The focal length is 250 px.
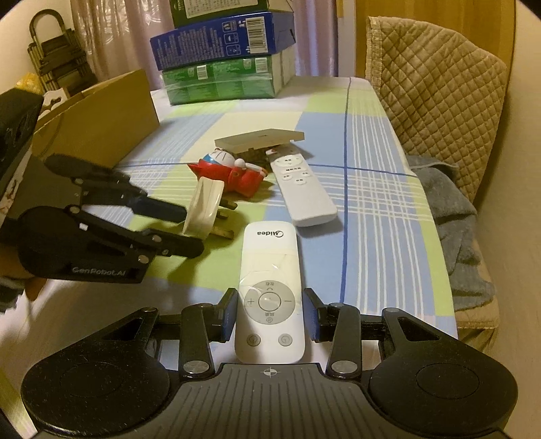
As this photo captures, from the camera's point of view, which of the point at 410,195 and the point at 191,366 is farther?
the point at 410,195

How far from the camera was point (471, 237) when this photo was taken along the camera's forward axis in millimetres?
482

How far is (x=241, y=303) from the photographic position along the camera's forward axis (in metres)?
0.138

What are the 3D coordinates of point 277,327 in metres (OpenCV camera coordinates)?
(0.004, 0.049, 0.128)

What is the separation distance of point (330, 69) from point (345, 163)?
50.35 inches

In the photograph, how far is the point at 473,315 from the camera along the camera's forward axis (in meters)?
0.422

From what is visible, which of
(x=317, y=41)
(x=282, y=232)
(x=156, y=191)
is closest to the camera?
(x=282, y=232)

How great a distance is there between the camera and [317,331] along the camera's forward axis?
9.7 centimetres

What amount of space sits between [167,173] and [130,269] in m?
0.211

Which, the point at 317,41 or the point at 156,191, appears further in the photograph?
the point at 317,41

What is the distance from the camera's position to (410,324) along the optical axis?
75 mm

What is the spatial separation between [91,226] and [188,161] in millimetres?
217

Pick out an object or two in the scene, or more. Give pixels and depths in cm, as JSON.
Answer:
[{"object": "white plug", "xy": [204, 202], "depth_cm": 19.9}, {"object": "quilted chair", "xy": [439, 84], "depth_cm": 44.7}, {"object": "longer white remote", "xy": [301, 189], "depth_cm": 22.8}, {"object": "flat tan box", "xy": [260, 138], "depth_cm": 28.2}, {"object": "white Midea remote", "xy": [270, 270], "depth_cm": 15.3}, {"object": "cardboard box", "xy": [101, 115], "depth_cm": 29.3}]

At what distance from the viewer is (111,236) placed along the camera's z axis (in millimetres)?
137

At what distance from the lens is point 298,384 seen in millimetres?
52

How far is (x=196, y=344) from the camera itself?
0.068 metres

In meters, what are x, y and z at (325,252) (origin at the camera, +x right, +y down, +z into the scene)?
(0.045, 0.015, 0.201)

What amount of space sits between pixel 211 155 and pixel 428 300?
23.4cm
